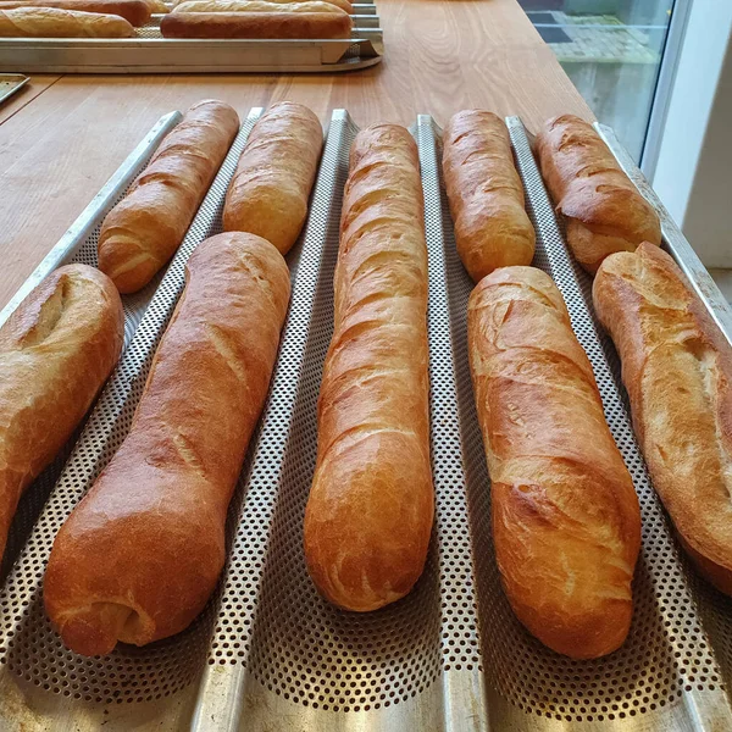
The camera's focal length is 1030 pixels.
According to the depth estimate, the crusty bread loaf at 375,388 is 70.3 cm from the camera.
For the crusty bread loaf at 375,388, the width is 7.0 cm.
